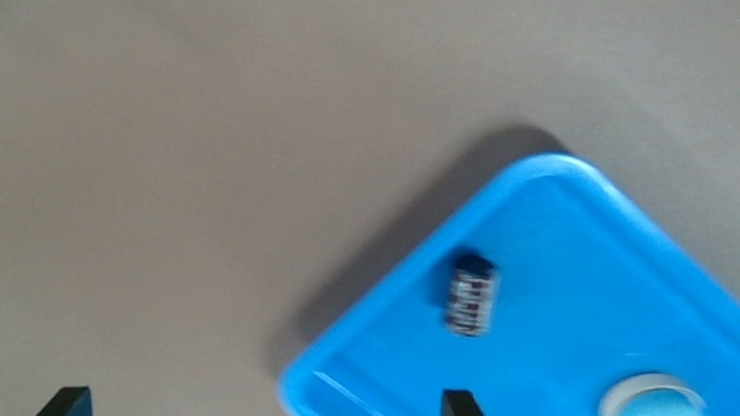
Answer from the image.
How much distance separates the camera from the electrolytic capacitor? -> about 37.0 centimetres
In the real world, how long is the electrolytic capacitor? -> about 5.1 centimetres
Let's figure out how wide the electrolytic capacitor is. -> about 2.8 centimetres
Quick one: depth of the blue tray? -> about 40.1 centimetres
